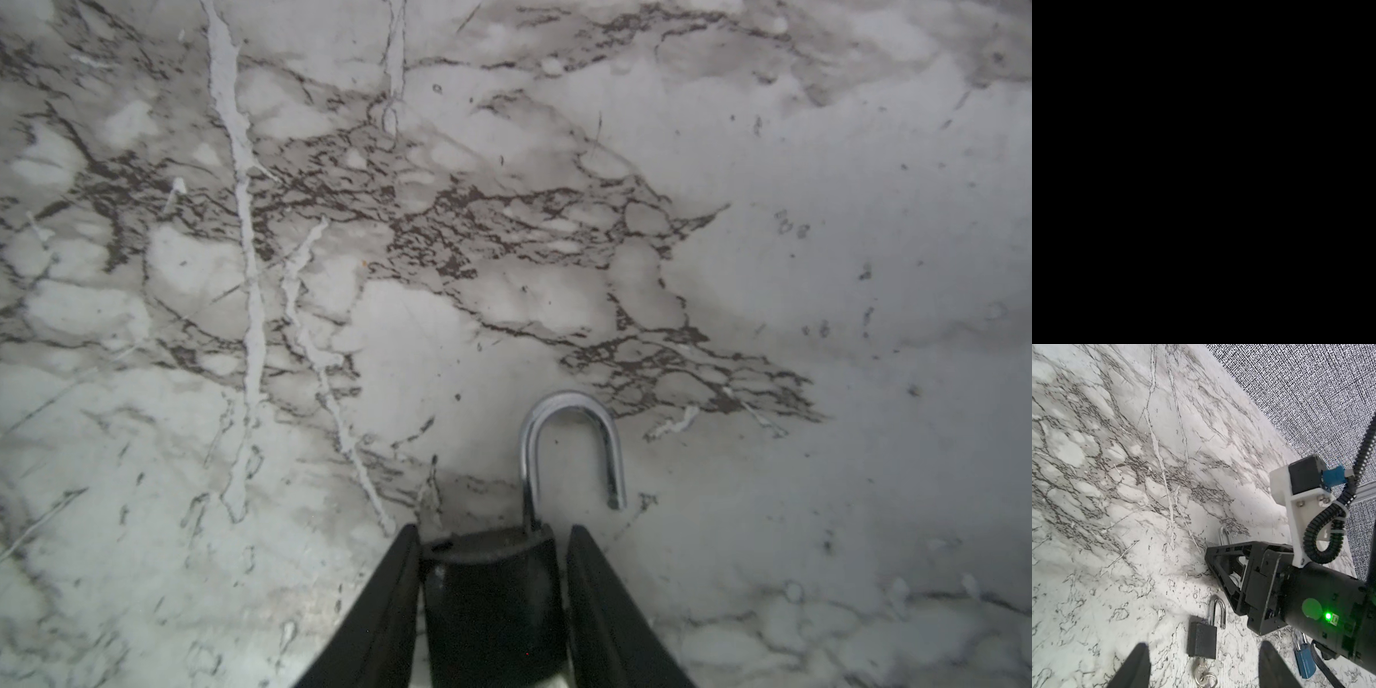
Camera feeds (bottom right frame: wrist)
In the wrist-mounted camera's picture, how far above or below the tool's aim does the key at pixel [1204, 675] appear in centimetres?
13.9 down

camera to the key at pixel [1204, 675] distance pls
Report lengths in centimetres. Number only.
22.7

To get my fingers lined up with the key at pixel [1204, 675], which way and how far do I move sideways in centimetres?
0.3 right

